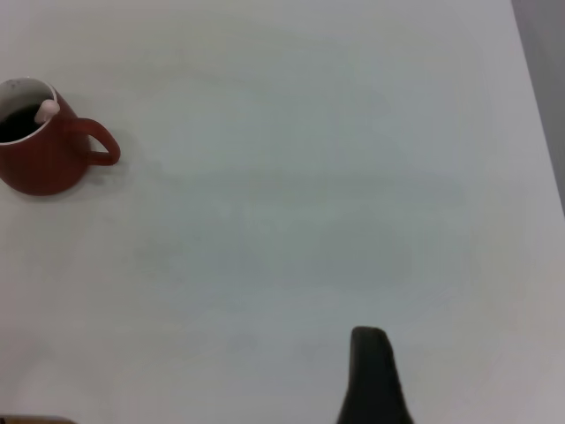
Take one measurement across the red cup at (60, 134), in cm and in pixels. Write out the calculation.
True span ≈ 10.1 cm
Endpoints: (60, 94), (60, 193)
Span in the image = 193 - 94 = 99 px
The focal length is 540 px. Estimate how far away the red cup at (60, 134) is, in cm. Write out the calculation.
Depth = focal length * true span / span in the image = 540 * 10.1 / 99 = 55.1 cm
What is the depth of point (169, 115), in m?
0.60
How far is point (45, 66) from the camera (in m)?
0.64
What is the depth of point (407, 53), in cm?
64.1
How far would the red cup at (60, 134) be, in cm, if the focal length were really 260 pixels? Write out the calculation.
Depth = focal length * true span / span in the image = 260 * 10.1 / 99 = 26.5 cm
